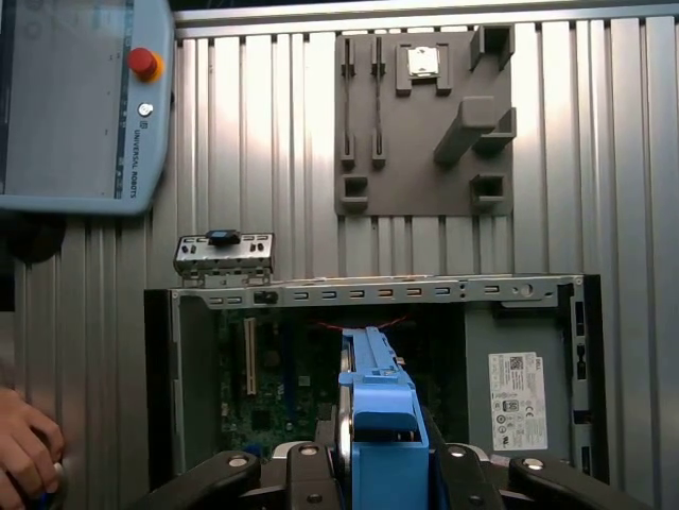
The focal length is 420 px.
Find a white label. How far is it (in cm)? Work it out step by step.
Location: (520, 397)
Endpoints: (515, 353), (520, 450)
Span in the image = √((520 - 515)² + (450 - 353)²) = 97 px
True span ≈ 7.7 cm
Depth = focal length × true span / span in the image = 420 × 7.7 / 97 = 33.3 cm
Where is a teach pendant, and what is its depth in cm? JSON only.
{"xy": [75, 107], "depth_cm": 49.5}
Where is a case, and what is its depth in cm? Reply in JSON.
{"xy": [371, 289], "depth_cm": 32.7}
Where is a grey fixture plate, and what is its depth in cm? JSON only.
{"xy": [424, 118], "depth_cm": 49.3}
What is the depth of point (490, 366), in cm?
33.5
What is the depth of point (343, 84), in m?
0.502
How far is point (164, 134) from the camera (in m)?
0.490
